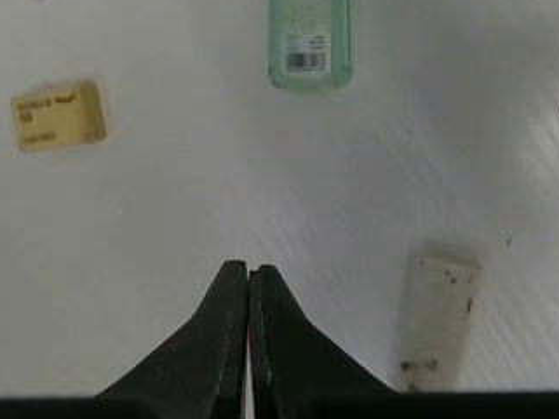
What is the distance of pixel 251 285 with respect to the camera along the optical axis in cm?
12.9

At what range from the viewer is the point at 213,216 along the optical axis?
9.99 inches

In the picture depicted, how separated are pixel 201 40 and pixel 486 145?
0.104m

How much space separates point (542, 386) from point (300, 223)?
0.097m

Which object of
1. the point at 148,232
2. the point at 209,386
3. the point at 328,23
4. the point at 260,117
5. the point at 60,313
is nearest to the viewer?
the point at 209,386

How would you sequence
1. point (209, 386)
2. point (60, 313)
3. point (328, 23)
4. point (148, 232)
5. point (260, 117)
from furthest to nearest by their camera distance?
1. point (60, 313)
2. point (148, 232)
3. point (260, 117)
4. point (328, 23)
5. point (209, 386)

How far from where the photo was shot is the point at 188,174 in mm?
253

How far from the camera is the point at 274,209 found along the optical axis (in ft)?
0.807

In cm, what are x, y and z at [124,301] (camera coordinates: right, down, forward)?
(-6.2, 3.7, 27.3)

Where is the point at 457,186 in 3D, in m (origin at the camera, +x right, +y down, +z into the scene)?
(0.058, -0.008, 0.225)

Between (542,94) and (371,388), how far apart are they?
15.5 centimetres

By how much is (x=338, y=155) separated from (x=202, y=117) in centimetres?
5.2

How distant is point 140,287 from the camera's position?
0.884 feet

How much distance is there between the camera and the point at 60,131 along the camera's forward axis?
10.03 inches

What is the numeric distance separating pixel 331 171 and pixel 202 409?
0.551 feet

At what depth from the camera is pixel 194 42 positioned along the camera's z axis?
243 millimetres

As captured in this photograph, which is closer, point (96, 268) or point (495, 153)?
point (495, 153)

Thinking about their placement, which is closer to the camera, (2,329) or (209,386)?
(209,386)

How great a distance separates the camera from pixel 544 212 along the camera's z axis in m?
0.218

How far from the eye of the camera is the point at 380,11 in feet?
0.726

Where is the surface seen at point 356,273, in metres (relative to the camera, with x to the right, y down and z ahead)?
(0.026, 0.022, 0.241)

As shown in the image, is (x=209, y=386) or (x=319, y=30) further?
(x=319, y=30)

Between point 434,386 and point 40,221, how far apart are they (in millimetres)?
165
